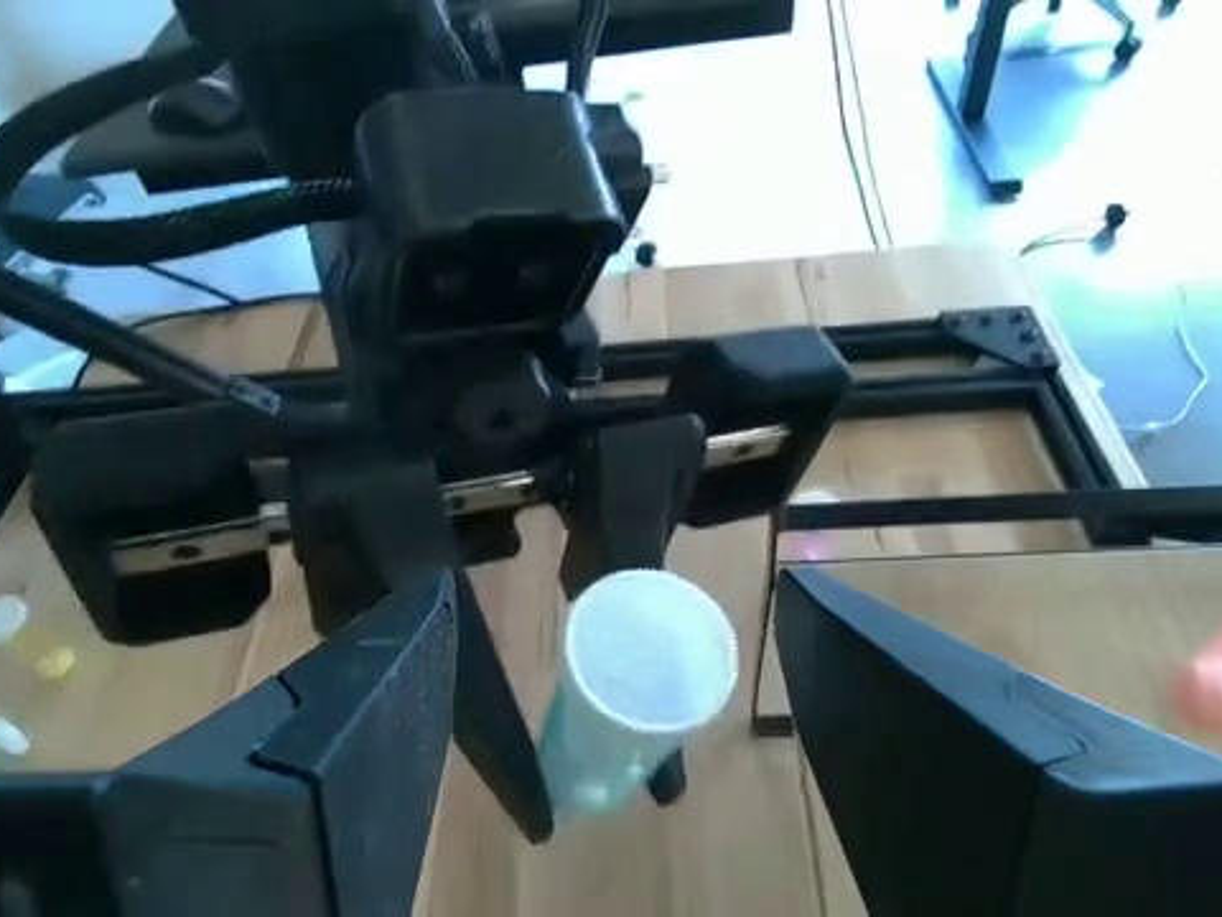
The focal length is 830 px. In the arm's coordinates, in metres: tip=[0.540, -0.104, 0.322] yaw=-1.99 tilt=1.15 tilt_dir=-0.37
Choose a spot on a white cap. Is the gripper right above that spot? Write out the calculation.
White cap: pixel (650, 640)
Spot straight below the gripper: (640, 693)
Offset right in the image ~ 0.002 m
Offset up in the image ~ 0.010 m
Image right, in the arm's axes = (cos(yaw), sin(yaw)) = (cos(-1.99), sin(-1.99)) = (-0.407, -0.913)
Image up, in the arm's axes = (-sin(yaw), cos(yaw)) = (0.913, -0.407)
Move = offset right * image right + offset up * image up = 0.002 * (-0.407, -0.913) + 0.010 * (0.913, -0.407) = (0.008, -0.006) m
New position = tip + move = (0.540, -0.104) + (0.008, -0.006) = (0.548, -0.110) m
Length of the move = sqrt(0.008**2 + (-0.006)**2) = 0.010 m
Lined up (within 0.02 m)? 0.010 < 0.02, so yes
